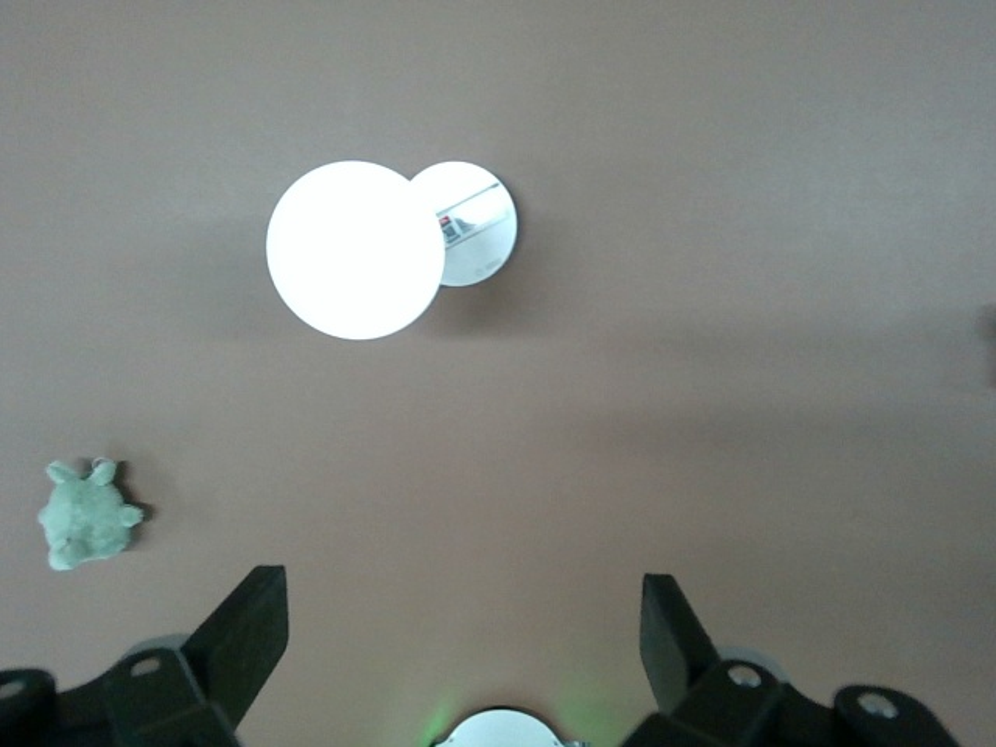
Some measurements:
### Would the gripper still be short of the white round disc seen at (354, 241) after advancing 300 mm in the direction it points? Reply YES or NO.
NO.

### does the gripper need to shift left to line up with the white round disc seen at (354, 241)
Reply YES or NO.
YES.

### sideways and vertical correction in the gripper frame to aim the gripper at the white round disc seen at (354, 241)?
90 mm left, 133 mm up.

